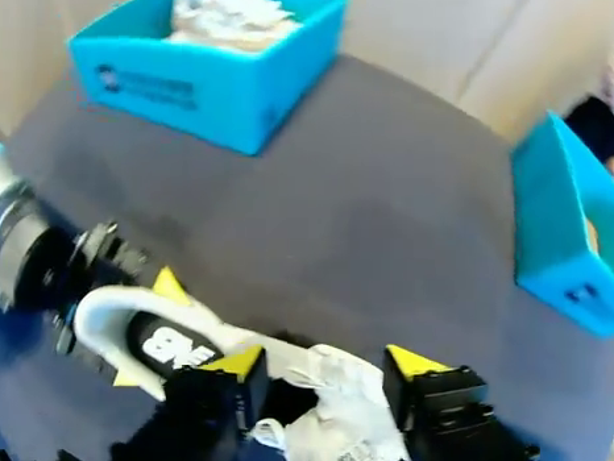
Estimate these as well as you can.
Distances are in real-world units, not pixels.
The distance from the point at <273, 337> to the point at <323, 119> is 302 mm.
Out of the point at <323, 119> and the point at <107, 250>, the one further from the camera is the point at <323, 119>.
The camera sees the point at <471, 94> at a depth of 1412 mm.
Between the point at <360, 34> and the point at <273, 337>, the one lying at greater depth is the point at <360, 34>.
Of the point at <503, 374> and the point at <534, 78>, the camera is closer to the point at <503, 374>.
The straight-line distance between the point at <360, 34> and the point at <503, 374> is 1688 mm.
